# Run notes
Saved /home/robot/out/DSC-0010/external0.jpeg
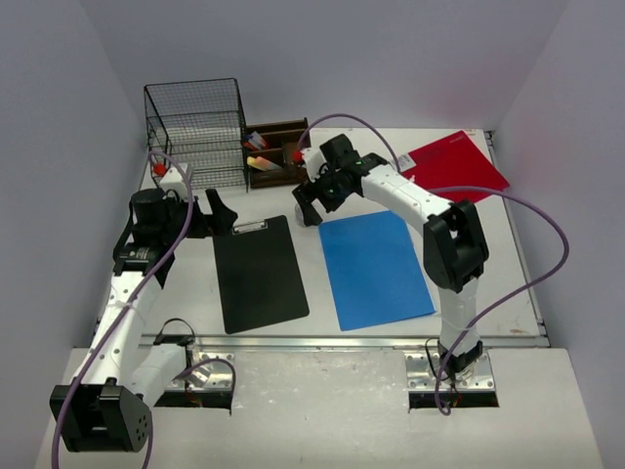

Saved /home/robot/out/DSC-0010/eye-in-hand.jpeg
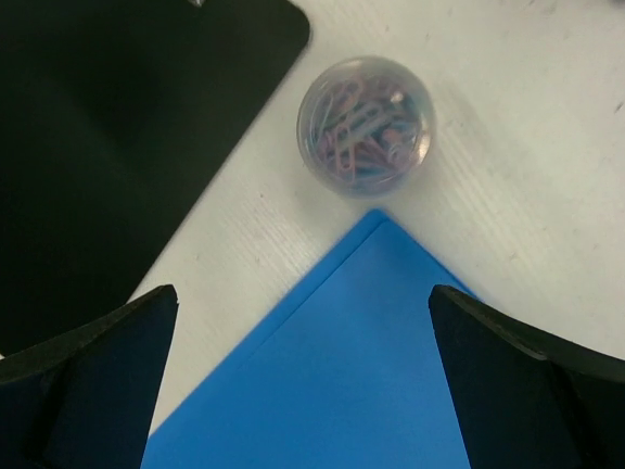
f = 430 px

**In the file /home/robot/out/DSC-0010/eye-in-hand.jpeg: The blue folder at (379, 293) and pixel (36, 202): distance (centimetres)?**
22.4 centimetres

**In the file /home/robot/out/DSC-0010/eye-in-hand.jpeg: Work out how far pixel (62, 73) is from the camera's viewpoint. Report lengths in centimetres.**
24.6 centimetres

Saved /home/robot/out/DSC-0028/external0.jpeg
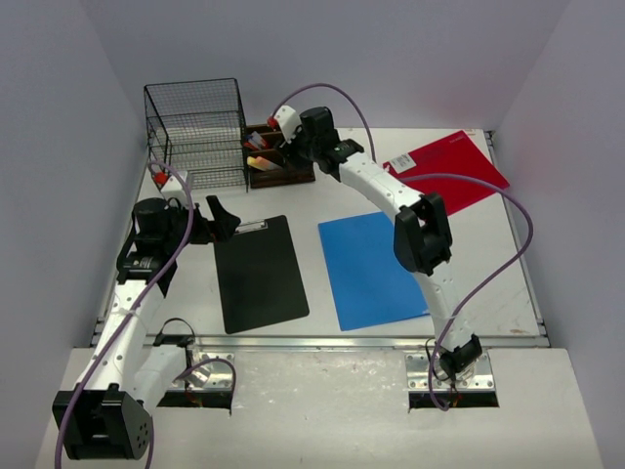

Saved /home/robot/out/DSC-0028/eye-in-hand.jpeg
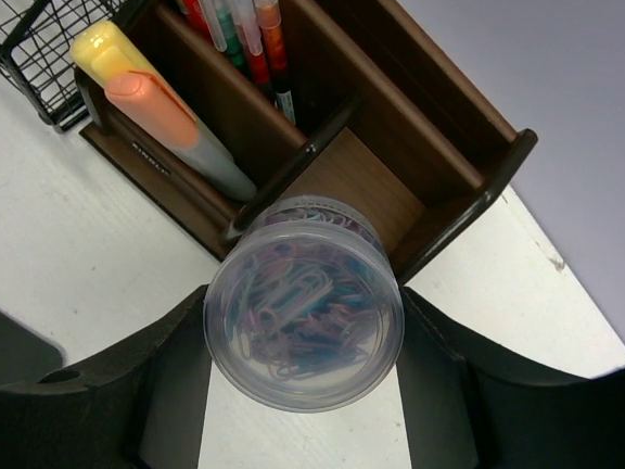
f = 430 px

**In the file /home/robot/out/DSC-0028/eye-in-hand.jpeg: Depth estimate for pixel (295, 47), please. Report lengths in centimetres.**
21.2 centimetres

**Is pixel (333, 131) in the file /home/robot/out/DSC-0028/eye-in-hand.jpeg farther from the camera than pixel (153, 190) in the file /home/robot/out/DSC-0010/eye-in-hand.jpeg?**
No

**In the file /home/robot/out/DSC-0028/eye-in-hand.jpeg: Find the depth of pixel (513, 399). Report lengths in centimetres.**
5.9 centimetres

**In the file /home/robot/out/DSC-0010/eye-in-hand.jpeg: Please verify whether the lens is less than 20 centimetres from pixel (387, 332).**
No

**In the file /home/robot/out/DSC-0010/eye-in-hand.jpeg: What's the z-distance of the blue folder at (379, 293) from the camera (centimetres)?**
24.7 centimetres

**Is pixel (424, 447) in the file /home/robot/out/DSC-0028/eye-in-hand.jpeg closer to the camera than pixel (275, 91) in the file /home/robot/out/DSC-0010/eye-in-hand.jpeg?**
Yes

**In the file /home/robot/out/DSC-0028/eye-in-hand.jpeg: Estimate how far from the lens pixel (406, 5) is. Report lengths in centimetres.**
34.3 centimetres

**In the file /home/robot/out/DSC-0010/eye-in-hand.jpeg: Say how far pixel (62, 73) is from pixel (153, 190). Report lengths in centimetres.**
8.6 centimetres

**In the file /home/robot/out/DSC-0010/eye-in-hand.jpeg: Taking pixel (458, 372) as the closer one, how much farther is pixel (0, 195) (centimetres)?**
14.8 centimetres

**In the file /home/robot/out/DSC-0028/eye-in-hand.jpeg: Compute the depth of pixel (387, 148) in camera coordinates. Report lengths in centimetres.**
22.7 centimetres

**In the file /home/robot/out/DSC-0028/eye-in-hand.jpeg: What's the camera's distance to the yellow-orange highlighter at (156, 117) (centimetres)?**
18.5 centimetres

